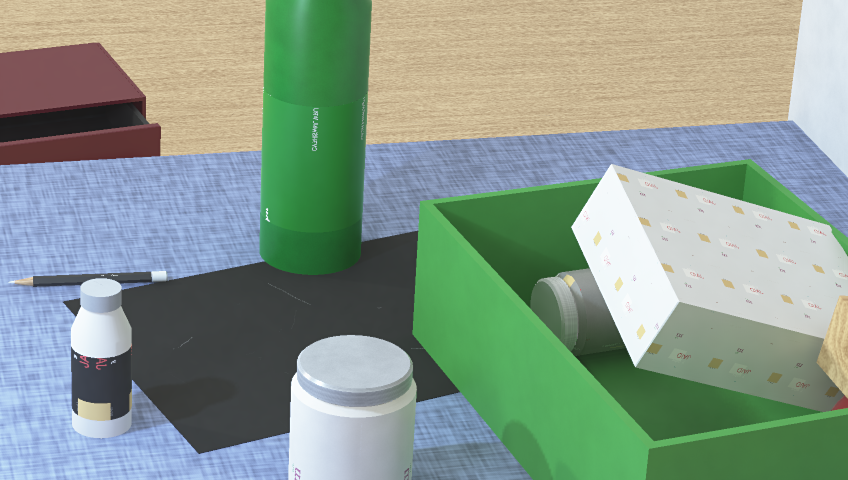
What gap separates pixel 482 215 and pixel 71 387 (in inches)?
14.29

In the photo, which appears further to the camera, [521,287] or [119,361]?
[521,287]

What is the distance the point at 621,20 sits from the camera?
16.727 ft

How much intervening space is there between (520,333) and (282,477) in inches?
8.01

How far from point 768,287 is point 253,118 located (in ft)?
9.16

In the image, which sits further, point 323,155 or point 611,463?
point 323,155

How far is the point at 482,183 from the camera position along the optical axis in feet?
7.49

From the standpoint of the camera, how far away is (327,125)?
2.04m

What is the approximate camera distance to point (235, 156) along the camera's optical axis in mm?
2308

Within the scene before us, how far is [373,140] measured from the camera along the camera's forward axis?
4.48 metres

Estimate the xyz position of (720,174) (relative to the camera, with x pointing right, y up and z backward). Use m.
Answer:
(0.247, 0.055, -2.049)

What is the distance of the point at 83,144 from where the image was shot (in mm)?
3393

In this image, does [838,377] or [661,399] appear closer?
[838,377]

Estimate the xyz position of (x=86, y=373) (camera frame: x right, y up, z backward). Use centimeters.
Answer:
(-24.9, -9.8, -181.3)

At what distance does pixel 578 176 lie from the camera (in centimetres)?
230.8

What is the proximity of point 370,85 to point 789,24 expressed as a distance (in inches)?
38.26

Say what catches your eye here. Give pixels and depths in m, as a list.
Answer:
- pencil [83,277]: 2.051 m
- jar [352,411]: 1.712 m

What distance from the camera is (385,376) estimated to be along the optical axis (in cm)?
172.5
